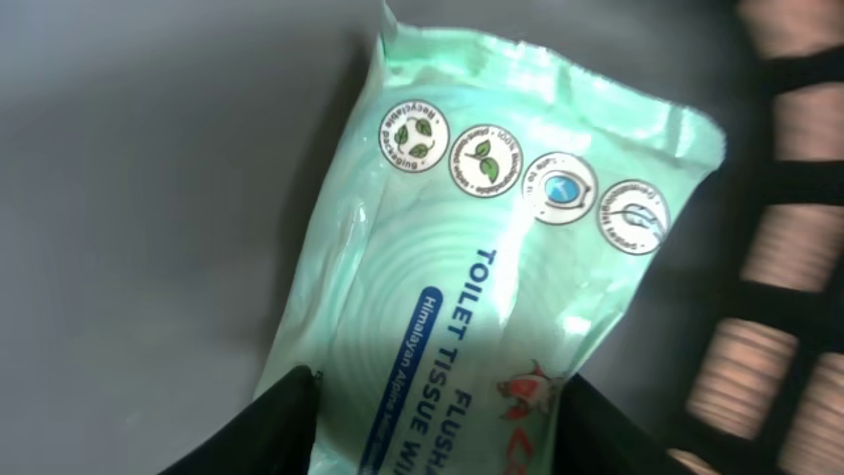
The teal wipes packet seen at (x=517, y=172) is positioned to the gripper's right.
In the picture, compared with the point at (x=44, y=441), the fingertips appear higher.
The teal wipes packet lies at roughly 81mm from the camera.
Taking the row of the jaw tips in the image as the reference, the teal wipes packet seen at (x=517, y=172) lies above it.
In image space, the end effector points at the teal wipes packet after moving up.
